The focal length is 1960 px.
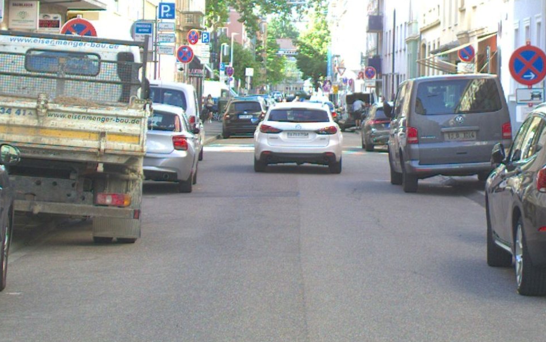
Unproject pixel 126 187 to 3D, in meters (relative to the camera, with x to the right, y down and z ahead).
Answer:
(-1.53, 0.18, 20.48)

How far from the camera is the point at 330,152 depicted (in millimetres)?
39439

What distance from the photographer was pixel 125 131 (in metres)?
19.2

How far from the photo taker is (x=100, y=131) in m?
19.2

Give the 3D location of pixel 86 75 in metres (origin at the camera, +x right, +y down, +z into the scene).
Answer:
(-2.24, -1.14, 23.54)

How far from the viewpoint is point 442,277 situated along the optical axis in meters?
17.0

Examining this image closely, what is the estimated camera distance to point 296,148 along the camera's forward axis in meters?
39.4

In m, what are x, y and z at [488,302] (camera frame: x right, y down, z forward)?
(1.67, 1.02, 15.21)

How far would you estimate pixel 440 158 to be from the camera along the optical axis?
32574 mm

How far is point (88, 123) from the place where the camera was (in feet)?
63.0

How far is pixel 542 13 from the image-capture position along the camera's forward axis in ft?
163

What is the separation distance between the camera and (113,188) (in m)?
20.4
